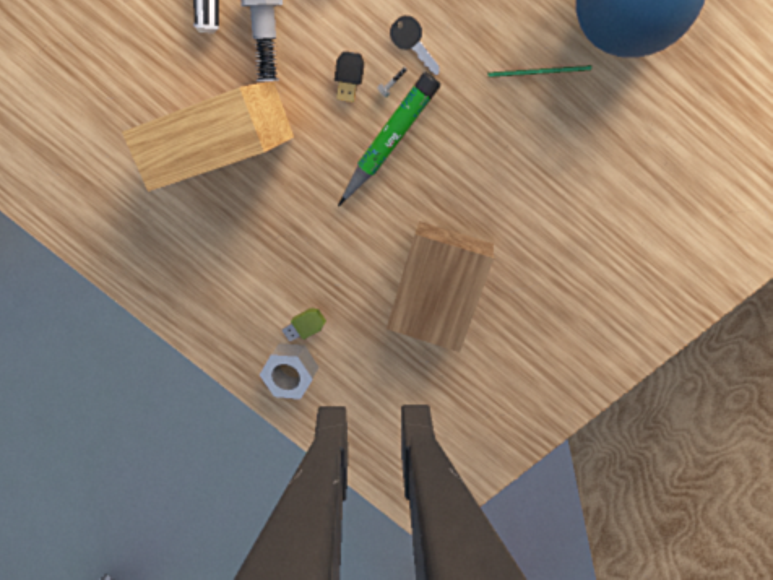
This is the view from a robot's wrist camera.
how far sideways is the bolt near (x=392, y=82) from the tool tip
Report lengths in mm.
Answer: 16 mm to the right
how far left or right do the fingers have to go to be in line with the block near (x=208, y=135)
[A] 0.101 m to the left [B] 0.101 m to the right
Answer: A
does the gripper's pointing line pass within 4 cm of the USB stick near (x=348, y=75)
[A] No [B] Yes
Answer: A
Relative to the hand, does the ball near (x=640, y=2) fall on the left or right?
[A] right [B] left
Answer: A
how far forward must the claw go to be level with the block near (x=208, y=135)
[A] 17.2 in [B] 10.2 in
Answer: B
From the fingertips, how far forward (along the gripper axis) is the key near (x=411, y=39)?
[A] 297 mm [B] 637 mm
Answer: A
